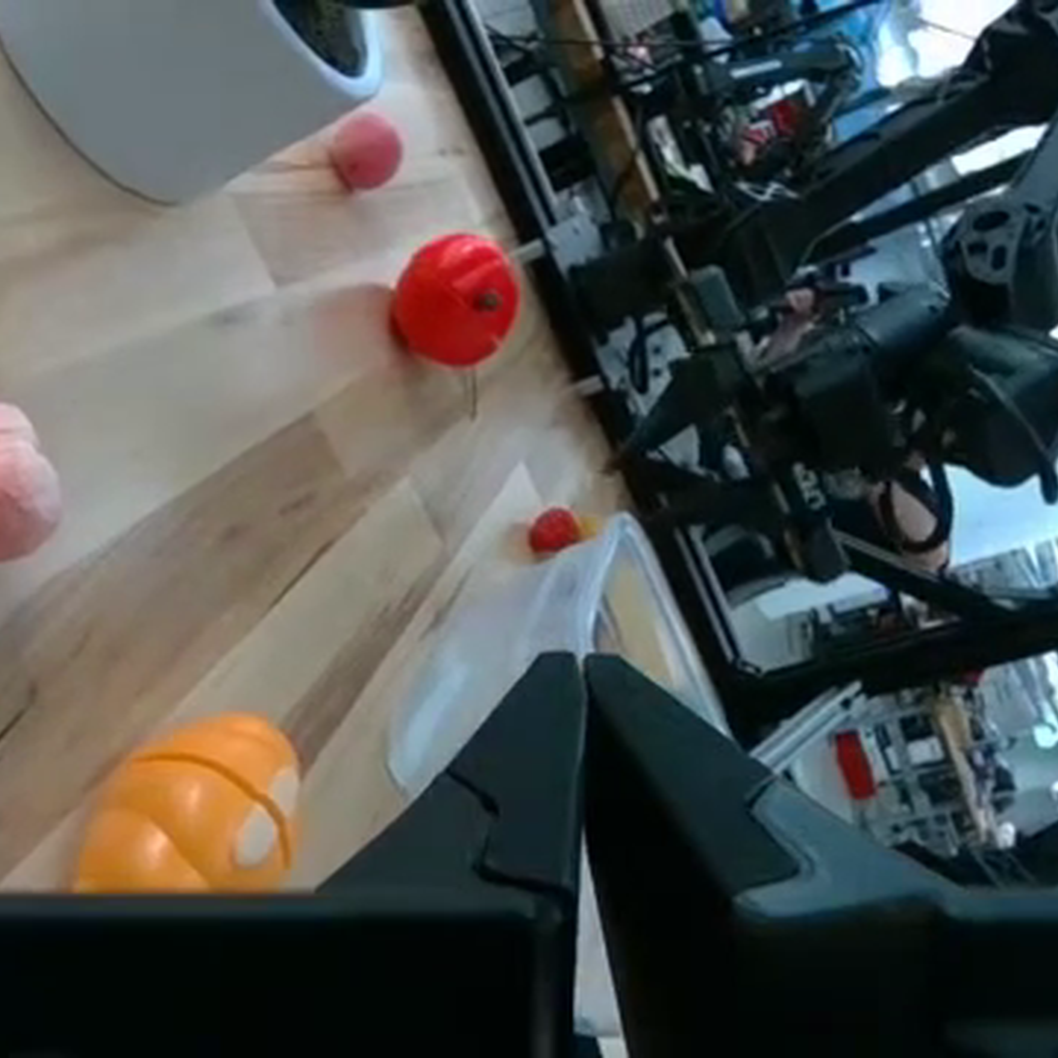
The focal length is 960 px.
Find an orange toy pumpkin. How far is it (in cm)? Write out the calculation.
Position in the image: (192, 824)
Edges: (98, 803), (295, 803)
Size in pixels = 295 - 98 = 197 px
True size: about 4.2 cm
Depth = focal length * true size / size in pixels = 960 * 4.2 / 197 = 20.5 cm
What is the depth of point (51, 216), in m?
0.258
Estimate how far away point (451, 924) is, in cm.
3.4
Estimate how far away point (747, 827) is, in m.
0.065
